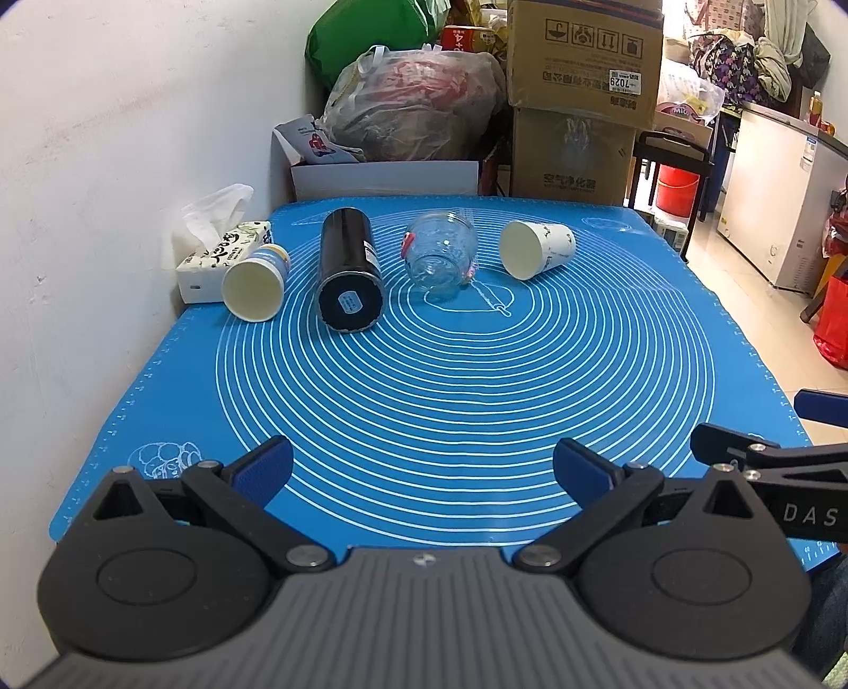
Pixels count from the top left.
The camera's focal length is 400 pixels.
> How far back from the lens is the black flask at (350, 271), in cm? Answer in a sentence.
The black flask at (350, 271) sits 34.0 cm from the camera.
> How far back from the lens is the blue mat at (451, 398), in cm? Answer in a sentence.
The blue mat at (451, 398) sits 30.8 cm from the camera.
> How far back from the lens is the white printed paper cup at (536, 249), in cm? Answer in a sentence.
The white printed paper cup at (536, 249) sits 40.9 cm from the camera.
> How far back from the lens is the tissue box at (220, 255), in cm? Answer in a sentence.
The tissue box at (220, 255) sits 40.4 cm from the camera.
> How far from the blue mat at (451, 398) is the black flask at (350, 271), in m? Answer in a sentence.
Between the black flask at (350, 271) and the blue mat at (451, 398), the distance is 0.141 m.
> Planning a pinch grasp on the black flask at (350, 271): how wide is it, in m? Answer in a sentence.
The real width of the black flask at (350, 271) is roughly 0.057 m.
